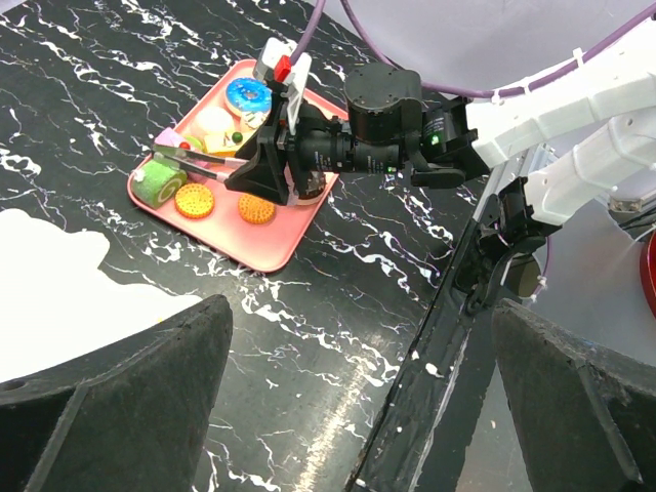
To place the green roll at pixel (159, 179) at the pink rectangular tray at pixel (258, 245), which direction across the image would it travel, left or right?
right

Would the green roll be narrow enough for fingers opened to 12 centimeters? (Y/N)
Y

